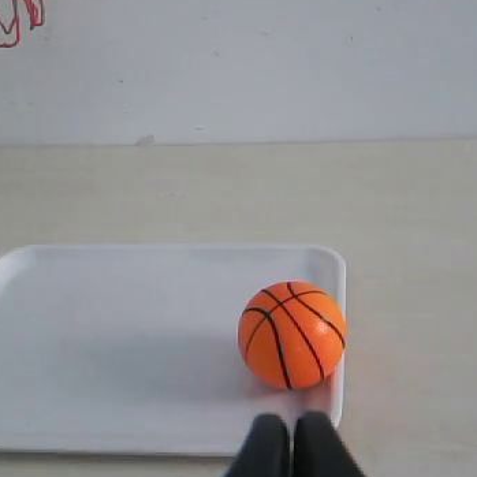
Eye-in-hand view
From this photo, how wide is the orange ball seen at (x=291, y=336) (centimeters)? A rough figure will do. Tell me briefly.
The orange ball seen at (x=291, y=336) measures 6cm across.
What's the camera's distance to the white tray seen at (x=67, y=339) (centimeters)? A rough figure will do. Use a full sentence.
Along the camera's viewing axis, the white tray seen at (x=67, y=339) is 44cm out.
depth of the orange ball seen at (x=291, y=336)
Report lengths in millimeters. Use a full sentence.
The camera is separated from the orange ball seen at (x=291, y=336) by 349mm.
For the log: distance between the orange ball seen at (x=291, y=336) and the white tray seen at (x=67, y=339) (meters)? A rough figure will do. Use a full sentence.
The real-world distance between the orange ball seen at (x=291, y=336) and the white tray seen at (x=67, y=339) is approximately 0.17m.
